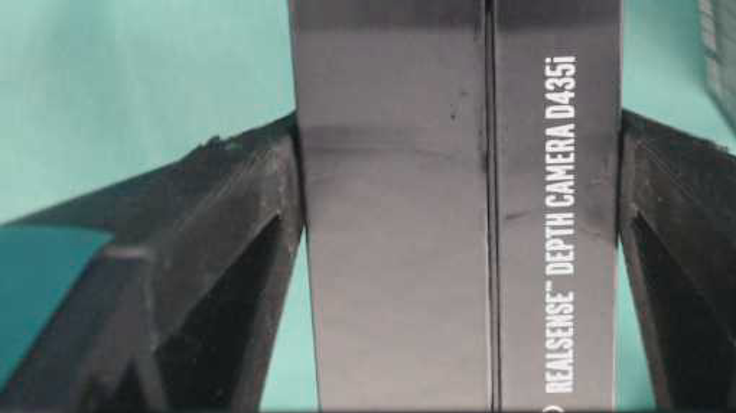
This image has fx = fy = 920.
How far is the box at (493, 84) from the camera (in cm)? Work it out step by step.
True size ≈ 5.1 cm
Edges: (296, 84), (621, 84)
Size in the image = 621 - 296 = 325 px
Distance = focal length * true size / size in the image = 920 * 5.1 / 325 = 14.4 cm
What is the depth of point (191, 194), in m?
0.117
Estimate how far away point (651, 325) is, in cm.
13.6
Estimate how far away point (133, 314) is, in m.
0.094
